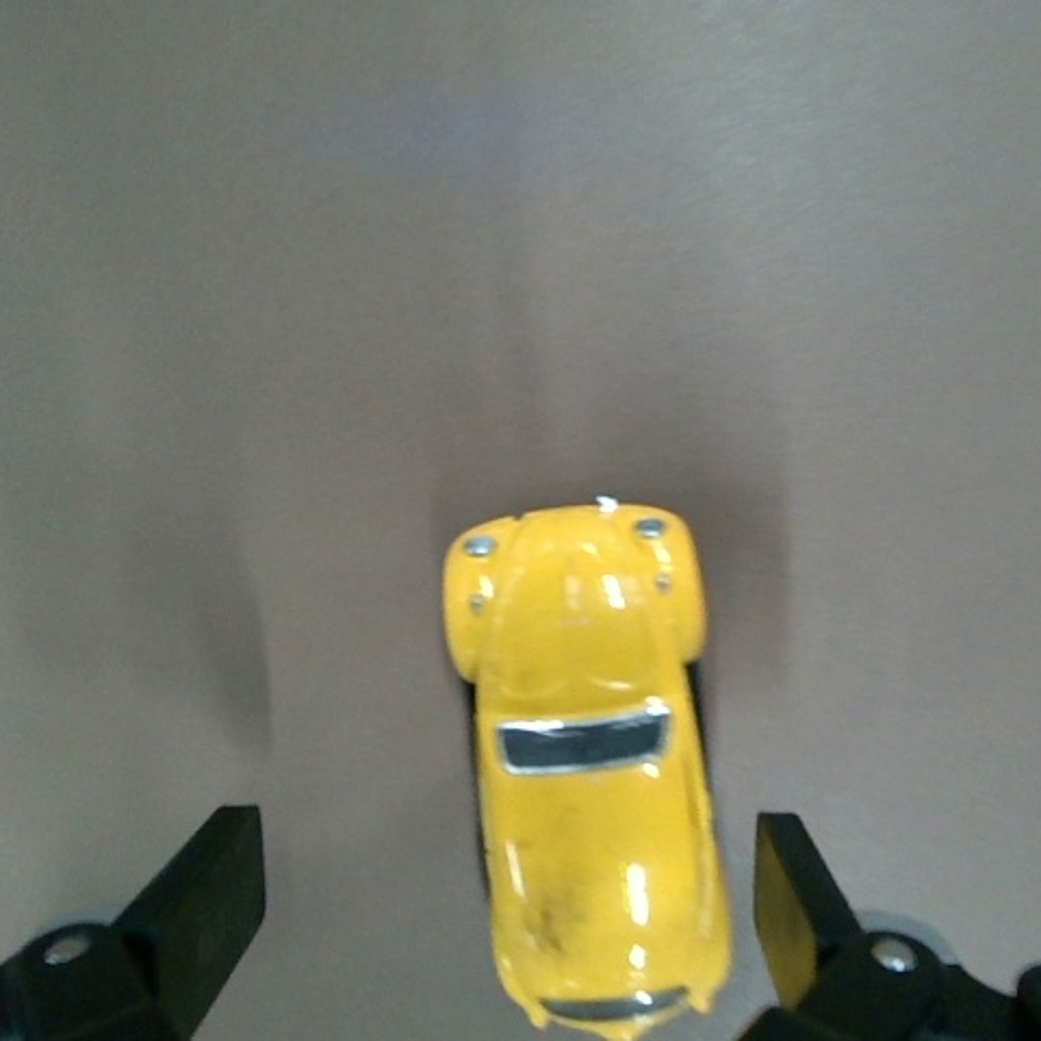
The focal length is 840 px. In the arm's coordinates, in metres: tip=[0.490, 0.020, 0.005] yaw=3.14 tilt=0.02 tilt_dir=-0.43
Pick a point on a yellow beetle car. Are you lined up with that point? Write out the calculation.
Yellow beetle car: pixel (573, 606)
Where the gripper would land: (516, 829)
Error right in the picture ≈ 0.012 m
Error up in the picture ≈ 0.046 m
Picture right, in the arm's axes = (cos(yaw), sin(yaw)) = (cos(3.14), sin(3.14)) = (-1.000, 0.002)
Picture up, in the arm's axes = (-sin(yaw), cos(yaw)) = (-0.002, -1.000)
Move = error right · picture right + error up · picture up = 0.012 · (-1.000, 0.002) + 0.046 · (-0.002, -1.000) = (-0.012, -0.046) m
Target = tip + move = (0.490, 0.020) + (-0.012, -0.046) = (0.478, -0.026) m
Distance to move = √((-0.012)² + (-0.046)²) = 0.048 m
Lined up (within 0.02 m)? 0.048 ≥ 0.02, so no
